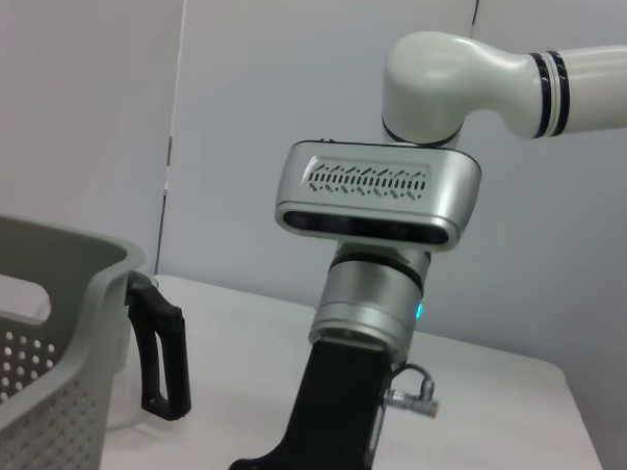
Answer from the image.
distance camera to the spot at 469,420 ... 65.9 cm
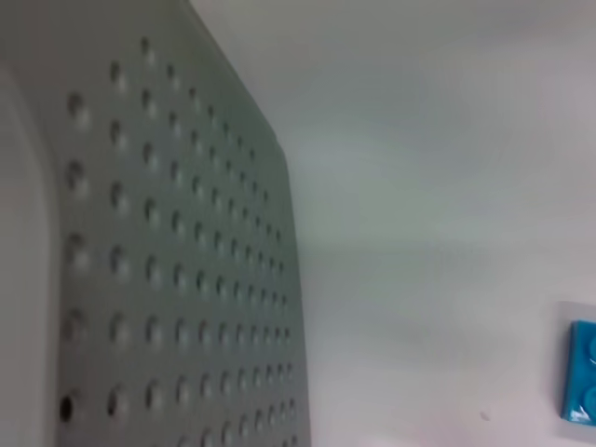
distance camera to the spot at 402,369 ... 19.9 cm
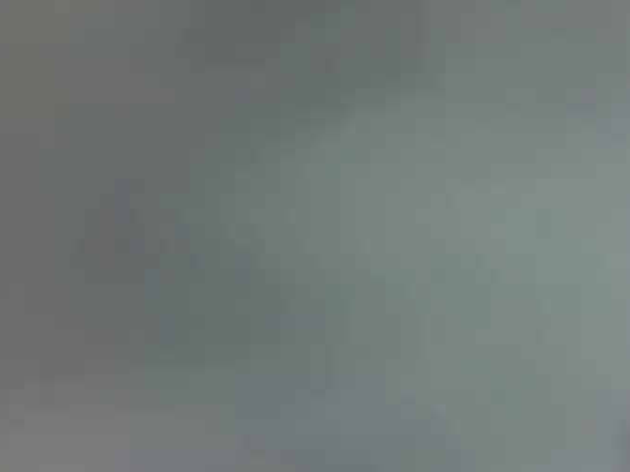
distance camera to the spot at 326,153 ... 23.9 cm
